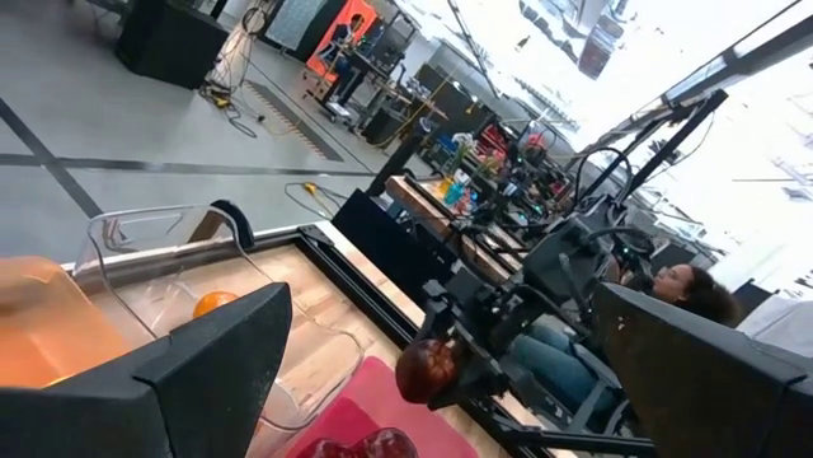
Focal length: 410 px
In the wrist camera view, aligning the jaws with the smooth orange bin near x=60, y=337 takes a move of 30 centimetres left and 14 centimetres down.
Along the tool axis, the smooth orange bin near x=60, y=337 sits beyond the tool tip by 19 centimetres.
